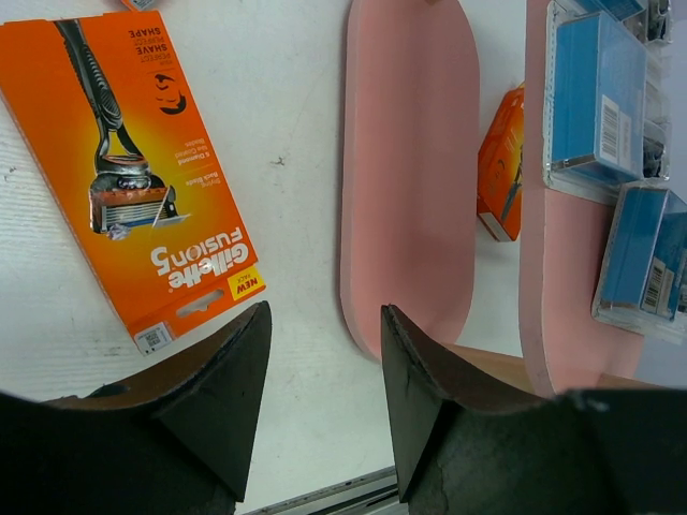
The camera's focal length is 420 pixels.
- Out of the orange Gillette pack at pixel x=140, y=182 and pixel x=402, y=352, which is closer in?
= pixel x=402, y=352
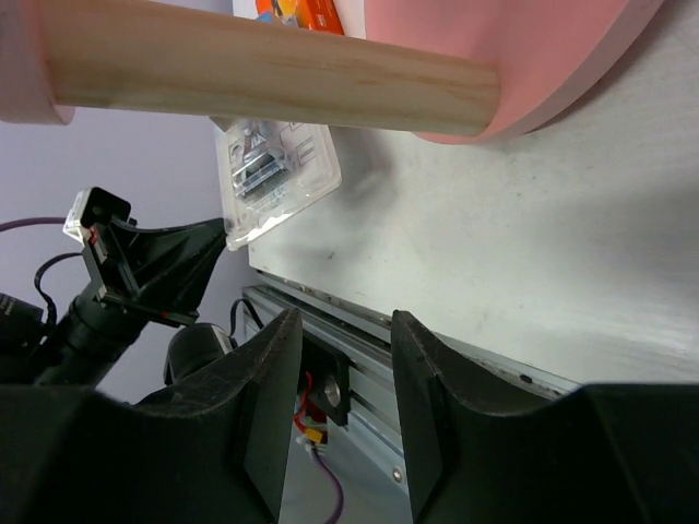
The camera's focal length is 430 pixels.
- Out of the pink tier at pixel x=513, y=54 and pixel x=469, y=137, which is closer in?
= pink tier at pixel x=513, y=54
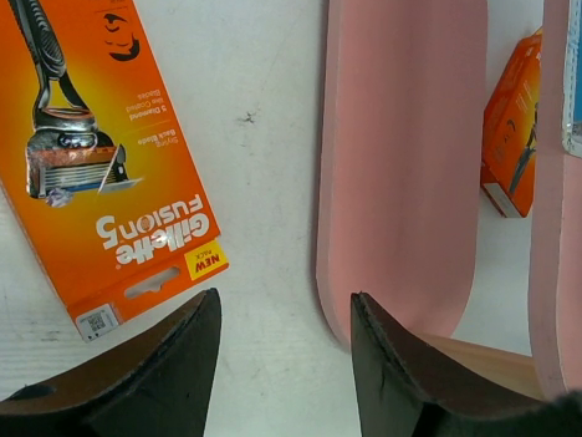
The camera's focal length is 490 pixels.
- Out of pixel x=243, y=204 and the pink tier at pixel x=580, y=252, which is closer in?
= pink tier at pixel x=580, y=252
